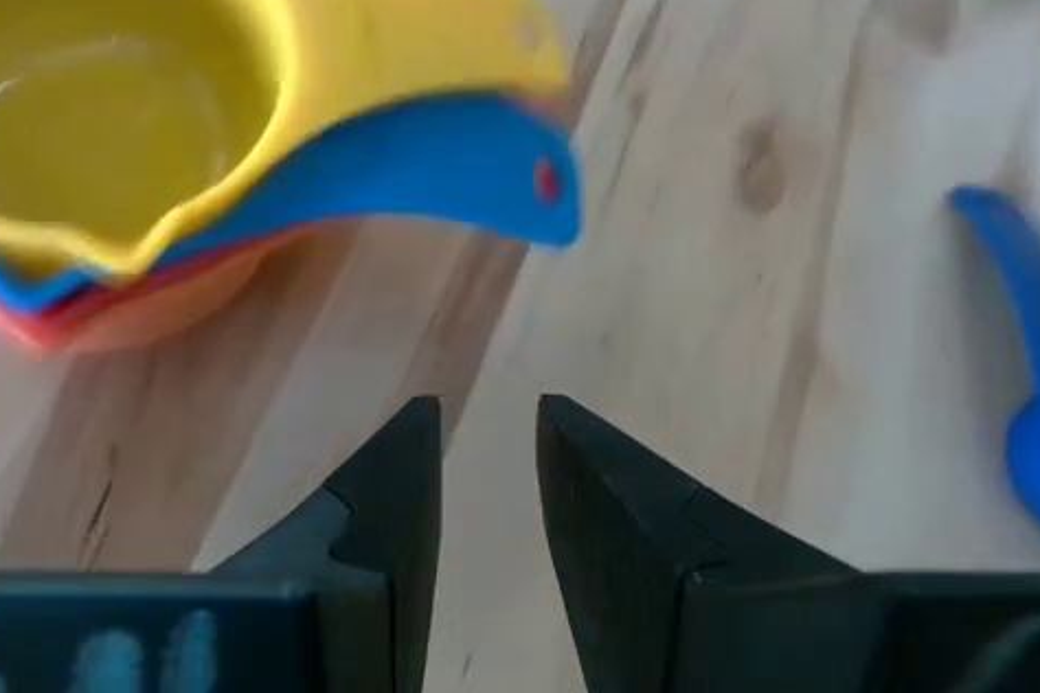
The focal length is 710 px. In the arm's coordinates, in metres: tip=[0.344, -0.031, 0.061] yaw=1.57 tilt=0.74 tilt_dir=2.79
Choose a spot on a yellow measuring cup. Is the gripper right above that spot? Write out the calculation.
Yellow measuring cup: pixel (64, 66)
Where the gripper would land: (389, 477)
Error right in the picture ≈ -0.078 m
Error up in the picture ≈ 0.074 m
Picture right, in the arm's axes = (cos(yaw), sin(yaw)) = (cos(1.57), sin(1.57)) = (0.001, 1.000)
Picture up, in the arm's axes = (-sin(yaw), cos(yaw)) = (-1.000, 0.001)
Move = error right × picture right + error up × picture up = -0.078 × (0.001, 1.000) + 0.074 × (-1.000, 0.001) = (-0.074, -0.078) m
Target = tip + move = (0.344, -0.031) + (-0.074, -0.078) = (0.270, -0.109) m
Distance to move = √((-0.074)² + (-0.078)²) = 0.108 m
Lined up (within 0.02 m)? 0.108 ≥ 0.02, so no
